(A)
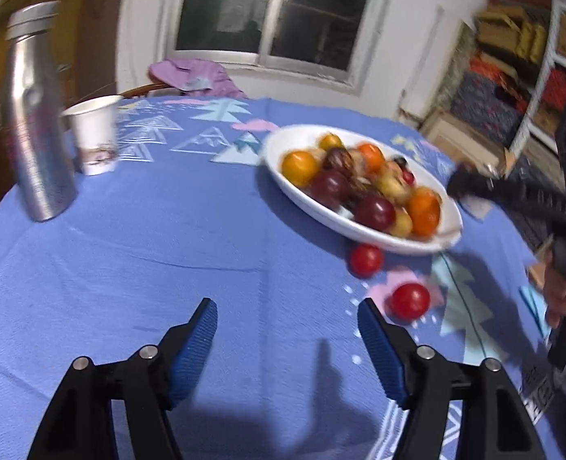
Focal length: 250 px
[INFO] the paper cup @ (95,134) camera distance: 8 in
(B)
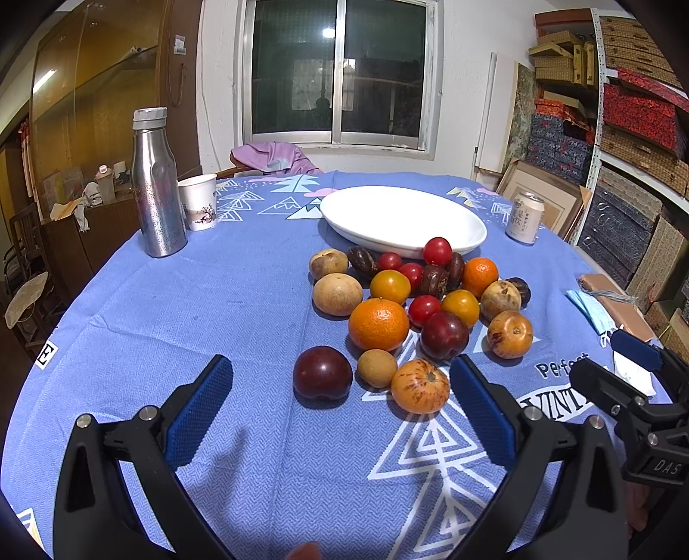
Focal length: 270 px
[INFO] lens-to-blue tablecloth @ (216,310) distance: 10 in
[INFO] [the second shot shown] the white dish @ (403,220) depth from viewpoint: 17 in
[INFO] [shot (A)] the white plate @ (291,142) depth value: 12 in
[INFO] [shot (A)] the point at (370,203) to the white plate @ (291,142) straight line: 6 in
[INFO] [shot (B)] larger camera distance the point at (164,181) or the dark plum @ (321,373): the point at (164,181)
